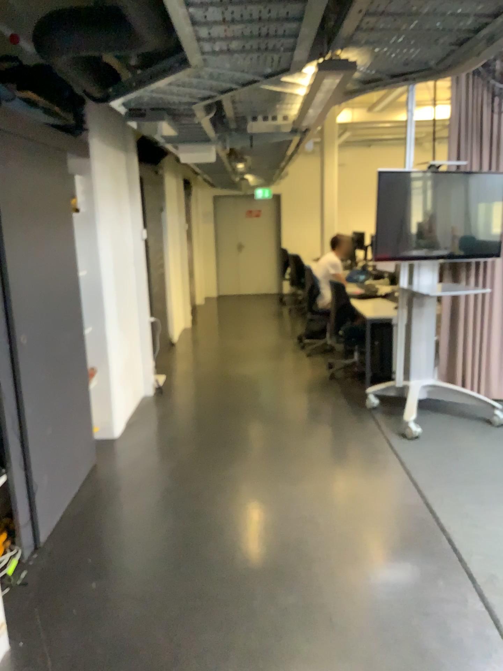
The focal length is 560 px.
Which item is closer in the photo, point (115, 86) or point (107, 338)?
point (115, 86)

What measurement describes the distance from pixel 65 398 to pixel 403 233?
258 cm

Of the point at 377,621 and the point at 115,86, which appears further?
the point at 115,86

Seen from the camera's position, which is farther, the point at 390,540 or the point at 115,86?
the point at 390,540

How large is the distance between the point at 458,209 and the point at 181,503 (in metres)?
2.88

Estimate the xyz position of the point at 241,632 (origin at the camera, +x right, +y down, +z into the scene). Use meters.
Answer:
(-0.04, 1.19, 2.21)

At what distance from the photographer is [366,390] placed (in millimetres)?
4758

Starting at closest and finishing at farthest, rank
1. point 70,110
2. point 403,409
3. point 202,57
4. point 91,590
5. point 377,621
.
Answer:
point 202,57 → point 377,621 → point 91,590 → point 70,110 → point 403,409

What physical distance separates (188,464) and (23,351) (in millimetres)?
1442

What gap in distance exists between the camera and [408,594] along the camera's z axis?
2.37 meters

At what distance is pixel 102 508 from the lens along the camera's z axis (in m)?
3.14

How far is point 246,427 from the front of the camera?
4.27 meters

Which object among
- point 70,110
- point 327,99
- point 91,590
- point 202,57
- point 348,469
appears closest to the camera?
point 202,57

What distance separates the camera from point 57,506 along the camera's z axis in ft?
9.91

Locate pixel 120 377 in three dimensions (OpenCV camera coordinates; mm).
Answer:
(-1014, 385, 4391)

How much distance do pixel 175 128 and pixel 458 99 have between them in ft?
7.76

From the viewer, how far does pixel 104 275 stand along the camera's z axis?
12.9ft

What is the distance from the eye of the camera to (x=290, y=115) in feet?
10.00

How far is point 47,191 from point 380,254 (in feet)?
7.58

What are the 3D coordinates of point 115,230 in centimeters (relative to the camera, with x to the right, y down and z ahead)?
(-100, -72, 418)

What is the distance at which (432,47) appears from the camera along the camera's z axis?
205 centimetres

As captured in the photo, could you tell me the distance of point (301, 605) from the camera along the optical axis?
2332 millimetres

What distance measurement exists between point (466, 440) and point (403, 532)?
130 cm
